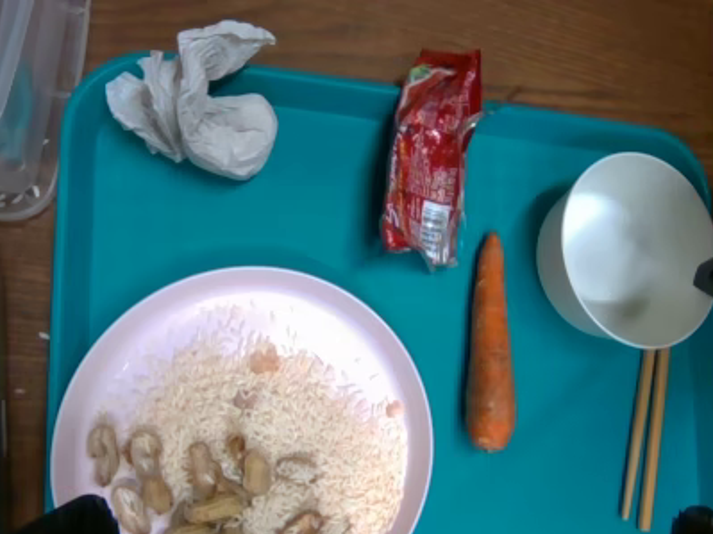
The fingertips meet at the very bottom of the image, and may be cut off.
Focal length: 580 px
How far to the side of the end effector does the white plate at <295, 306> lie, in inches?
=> left 2.1
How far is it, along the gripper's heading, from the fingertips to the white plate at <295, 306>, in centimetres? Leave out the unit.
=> 21.2
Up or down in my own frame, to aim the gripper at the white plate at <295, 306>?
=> down
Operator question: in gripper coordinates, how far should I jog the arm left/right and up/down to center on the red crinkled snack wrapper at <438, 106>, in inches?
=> right 1.0, then up 1.5
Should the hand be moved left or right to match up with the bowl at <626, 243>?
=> right
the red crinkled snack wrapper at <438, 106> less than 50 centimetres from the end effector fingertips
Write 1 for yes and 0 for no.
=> 1
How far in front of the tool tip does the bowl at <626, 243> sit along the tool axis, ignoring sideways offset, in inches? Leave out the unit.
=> 11.7
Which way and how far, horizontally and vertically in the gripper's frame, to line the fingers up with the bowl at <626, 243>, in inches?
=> right 6.0, then down 1.9
